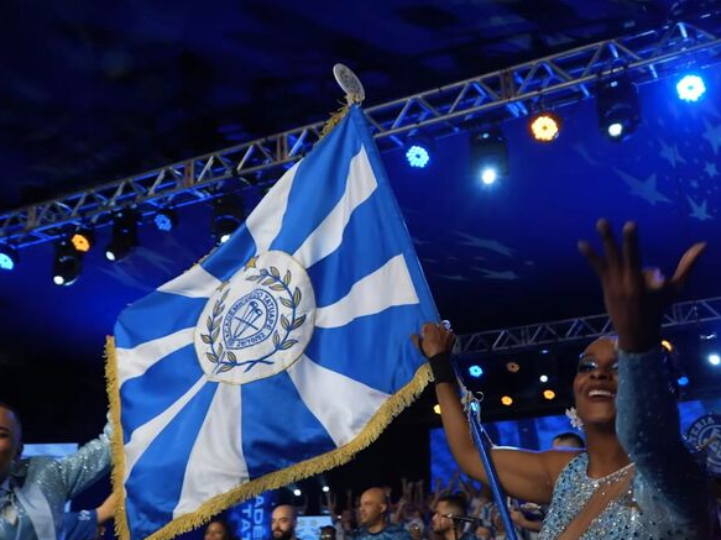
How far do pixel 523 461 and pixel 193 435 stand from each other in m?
1.21

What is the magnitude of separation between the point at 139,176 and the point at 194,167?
2.02 ft

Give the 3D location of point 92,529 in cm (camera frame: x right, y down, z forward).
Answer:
(-120, 117, 386)

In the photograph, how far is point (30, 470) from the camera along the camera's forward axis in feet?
10.9

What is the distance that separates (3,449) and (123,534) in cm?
55

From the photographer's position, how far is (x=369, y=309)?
2905 mm

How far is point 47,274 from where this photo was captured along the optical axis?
10.4m

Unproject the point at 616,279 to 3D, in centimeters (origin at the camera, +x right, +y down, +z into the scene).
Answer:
(40, 2, 133)

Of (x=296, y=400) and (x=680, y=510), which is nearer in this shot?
(x=680, y=510)

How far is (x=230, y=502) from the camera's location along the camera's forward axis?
2896 mm

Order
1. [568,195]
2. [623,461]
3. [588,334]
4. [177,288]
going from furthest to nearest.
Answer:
[588,334] → [568,195] → [177,288] → [623,461]

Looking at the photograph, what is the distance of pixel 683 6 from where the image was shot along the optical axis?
6100 mm

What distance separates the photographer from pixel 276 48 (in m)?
6.68

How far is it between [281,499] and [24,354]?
4983 mm

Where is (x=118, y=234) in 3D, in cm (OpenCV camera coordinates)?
(-245, -36, 866)

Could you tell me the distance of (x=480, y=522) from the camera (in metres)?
6.27

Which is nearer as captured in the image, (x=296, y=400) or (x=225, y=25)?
(x=296, y=400)

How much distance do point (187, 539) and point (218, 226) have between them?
8.05 meters

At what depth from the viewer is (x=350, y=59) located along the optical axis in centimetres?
687

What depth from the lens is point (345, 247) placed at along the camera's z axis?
10.0 feet

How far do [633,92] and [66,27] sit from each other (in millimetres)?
4276

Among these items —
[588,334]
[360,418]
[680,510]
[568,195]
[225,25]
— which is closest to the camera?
[680,510]

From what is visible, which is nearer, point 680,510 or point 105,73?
point 680,510
